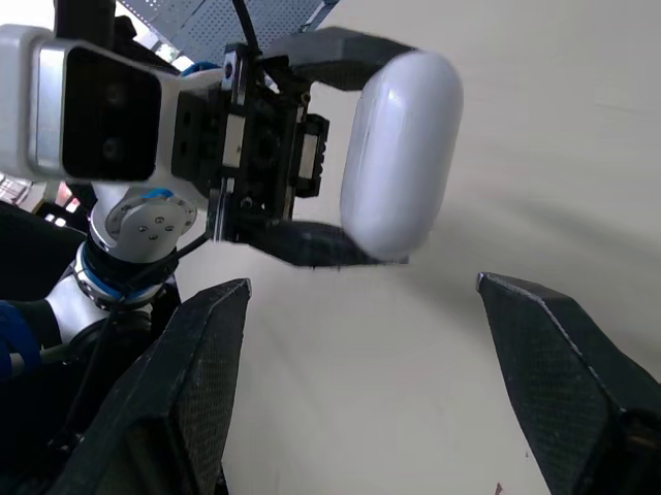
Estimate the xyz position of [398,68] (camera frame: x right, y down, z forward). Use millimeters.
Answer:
(15, -43, 93)

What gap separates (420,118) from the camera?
0.091m

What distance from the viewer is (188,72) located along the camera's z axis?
0.195m

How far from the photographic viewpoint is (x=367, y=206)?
0.326 ft

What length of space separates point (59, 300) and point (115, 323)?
0.053 meters

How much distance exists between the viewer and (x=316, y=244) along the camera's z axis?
0.455ft

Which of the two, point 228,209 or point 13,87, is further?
point 228,209

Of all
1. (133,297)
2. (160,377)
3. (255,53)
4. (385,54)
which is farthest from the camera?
(133,297)

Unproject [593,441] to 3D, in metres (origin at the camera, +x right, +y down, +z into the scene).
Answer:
(0.040, 0.030, 0.061)

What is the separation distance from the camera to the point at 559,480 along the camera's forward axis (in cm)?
6.9

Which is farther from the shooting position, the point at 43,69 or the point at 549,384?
the point at 43,69

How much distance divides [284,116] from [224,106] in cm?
2.7

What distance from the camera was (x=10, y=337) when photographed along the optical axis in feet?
1.072

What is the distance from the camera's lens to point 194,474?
0.062m

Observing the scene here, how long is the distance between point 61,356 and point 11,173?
0.986 ft

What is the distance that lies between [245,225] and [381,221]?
86 millimetres

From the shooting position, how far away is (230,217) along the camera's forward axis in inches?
6.60

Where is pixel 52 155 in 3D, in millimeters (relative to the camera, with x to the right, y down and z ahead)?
(-85, -28, 118)

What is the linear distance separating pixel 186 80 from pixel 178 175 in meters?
0.039

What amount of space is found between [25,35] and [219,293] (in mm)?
104

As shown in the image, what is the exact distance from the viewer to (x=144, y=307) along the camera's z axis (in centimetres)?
37.9

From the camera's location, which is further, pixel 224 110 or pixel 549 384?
pixel 224 110

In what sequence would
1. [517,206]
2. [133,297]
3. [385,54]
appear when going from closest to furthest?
[385,54], [517,206], [133,297]
